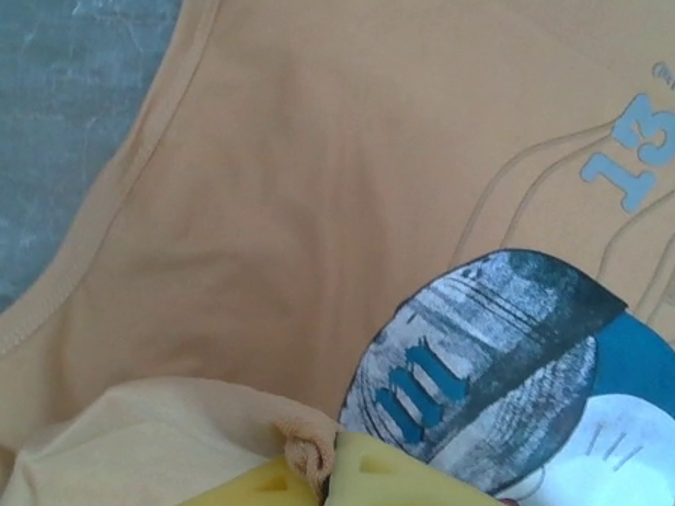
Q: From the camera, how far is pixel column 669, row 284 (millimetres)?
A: Its depth is about 255 mm.
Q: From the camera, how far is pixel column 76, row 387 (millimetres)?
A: Its depth is about 234 mm.
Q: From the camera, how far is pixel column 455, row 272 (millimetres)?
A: Its depth is about 246 mm.
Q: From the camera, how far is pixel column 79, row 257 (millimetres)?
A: Its depth is about 232 mm.
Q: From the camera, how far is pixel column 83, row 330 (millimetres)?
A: Its depth is about 233 mm.
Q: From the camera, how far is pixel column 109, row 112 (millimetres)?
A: Its depth is about 231 mm.
